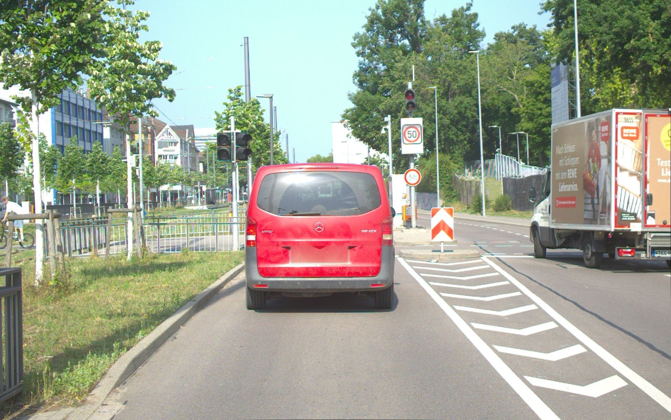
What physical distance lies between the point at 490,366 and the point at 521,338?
2.10m

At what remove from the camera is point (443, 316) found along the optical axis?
14234 millimetres

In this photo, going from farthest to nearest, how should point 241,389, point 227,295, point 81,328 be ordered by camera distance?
point 227,295
point 81,328
point 241,389

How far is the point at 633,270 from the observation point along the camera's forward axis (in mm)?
22972

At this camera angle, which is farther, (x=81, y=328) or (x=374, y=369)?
(x=81, y=328)

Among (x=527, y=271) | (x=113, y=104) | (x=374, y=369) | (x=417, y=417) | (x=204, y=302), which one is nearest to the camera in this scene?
(x=417, y=417)

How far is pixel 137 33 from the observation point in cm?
2551

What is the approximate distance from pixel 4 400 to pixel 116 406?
3.82 feet

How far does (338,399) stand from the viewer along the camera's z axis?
28.8 feet

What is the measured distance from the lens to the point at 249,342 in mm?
12145

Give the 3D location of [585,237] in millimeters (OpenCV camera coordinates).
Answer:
(5346, 671, 25421)

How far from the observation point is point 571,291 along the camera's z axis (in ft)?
57.9

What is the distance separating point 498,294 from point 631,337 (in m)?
5.22

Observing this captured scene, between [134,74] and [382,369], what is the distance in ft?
53.7

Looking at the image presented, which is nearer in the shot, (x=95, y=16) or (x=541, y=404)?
(x=541, y=404)

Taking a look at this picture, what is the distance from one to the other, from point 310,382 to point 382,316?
4.82 metres

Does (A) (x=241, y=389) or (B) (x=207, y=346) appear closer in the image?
(A) (x=241, y=389)

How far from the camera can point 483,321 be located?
1384 cm

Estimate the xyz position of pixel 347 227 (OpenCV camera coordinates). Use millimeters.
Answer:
(173, 252, 14146)

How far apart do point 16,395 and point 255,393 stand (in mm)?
1925

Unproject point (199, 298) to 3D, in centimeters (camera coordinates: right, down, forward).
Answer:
(-175, 120, 1558)

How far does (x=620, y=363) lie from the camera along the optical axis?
1046 centimetres

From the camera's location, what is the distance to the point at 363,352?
37.1ft
